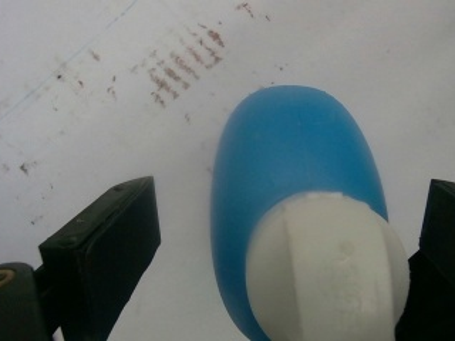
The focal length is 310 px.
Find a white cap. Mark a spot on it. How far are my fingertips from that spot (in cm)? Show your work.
Where the fingertips would meet: at (283, 191), depth ≈ 11.4 cm
White cap: at (326, 263), depth ≈ 5.4 cm
Forward = object depth − fingertip depth = 5.4 − 11.4 = -6.0 cm
Right of the fingertips ≈ 0.2 cm
Down from the fingertips ≈ 0.9 cm
Distance = √(forward² + right² + down²) = √((-6.0)² + 0.2² + 0.9²) = 6.1 cm
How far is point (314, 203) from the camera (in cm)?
6.2
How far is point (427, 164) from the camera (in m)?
0.254
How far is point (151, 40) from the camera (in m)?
0.240
